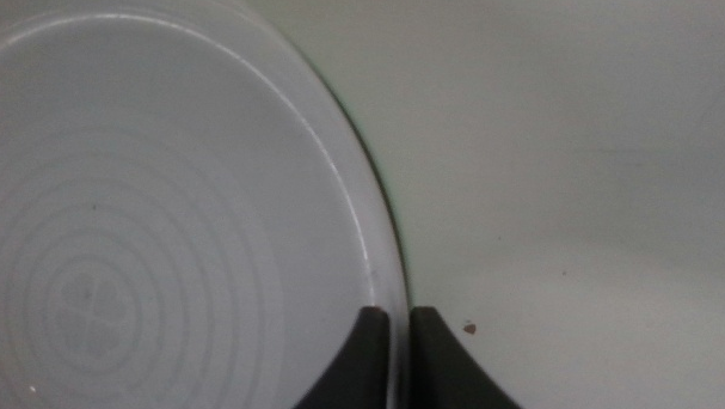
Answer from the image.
Between the point at (446, 316) and the point at (348, 20), what's the distance? [meters] Number only.
0.082
Is the separation between the point at (659, 58) and the camera under 0.06 meters? Answer yes or no.
no
How far does the point at (435, 56) lie from the point of view of this shot? [meters] Number only.
0.141
How far is the point at (446, 316) from where the picture was taken? [meters] Number only.
0.140
is the point at (17, 107) closer than 0.1 meters to the camera
Answer yes or no.
no
Find the depth of the point at (244, 24). [meters] Number only.
0.148
